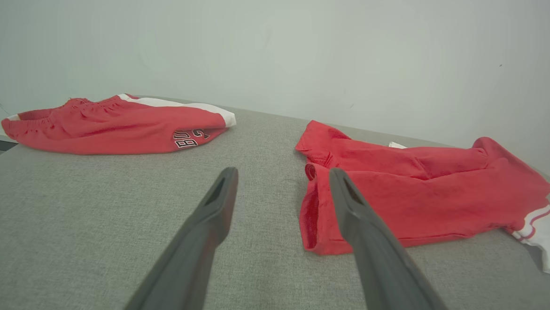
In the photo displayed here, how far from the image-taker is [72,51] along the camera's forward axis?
23.73 inches

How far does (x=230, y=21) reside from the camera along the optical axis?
57.8 cm

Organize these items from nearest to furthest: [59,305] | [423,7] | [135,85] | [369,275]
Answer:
[369,275] → [59,305] → [423,7] → [135,85]

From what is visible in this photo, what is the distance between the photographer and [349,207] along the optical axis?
8.4 centimetres

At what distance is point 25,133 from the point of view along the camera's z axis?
298mm

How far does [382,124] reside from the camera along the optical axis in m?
0.71

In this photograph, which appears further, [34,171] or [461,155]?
[461,155]

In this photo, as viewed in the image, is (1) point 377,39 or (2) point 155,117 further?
(1) point 377,39

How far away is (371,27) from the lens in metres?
0.59

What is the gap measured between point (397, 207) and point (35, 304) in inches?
12.88

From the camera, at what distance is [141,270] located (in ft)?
0.57

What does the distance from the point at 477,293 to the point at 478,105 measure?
70.7cm

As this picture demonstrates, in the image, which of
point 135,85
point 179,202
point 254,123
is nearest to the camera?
point 179,202

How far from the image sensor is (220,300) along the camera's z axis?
168 millimetres

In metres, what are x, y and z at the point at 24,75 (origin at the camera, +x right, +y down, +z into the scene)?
(-0.721, -0.232, 0.627)

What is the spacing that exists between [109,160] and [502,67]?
3.167ft

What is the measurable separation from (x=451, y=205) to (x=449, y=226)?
0.094 feet

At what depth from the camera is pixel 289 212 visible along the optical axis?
24.2 centimetres

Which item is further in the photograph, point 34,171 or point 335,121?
point 335,121

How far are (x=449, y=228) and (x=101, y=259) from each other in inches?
13.54

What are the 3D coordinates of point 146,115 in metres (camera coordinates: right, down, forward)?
(-0.174, -0.054, 0.310)

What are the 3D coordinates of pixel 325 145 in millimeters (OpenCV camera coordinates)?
(74, -14, 336)

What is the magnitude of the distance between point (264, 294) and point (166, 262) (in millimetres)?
143
